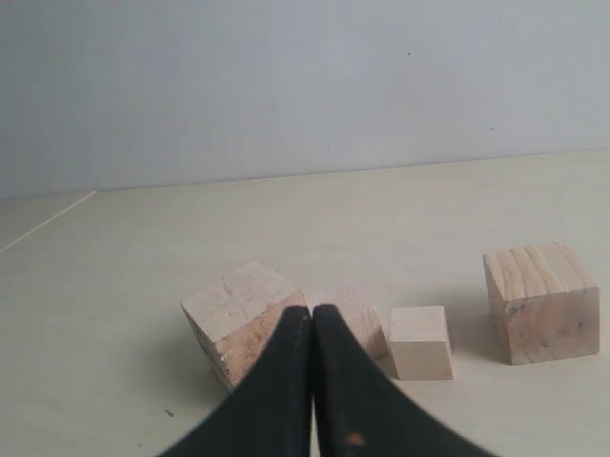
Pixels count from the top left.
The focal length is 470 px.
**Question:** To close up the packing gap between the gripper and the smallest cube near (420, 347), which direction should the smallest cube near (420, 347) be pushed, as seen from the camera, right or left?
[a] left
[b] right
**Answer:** [a]

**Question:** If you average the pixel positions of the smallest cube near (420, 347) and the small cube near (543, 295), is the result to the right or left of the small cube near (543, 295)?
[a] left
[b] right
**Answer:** [a]

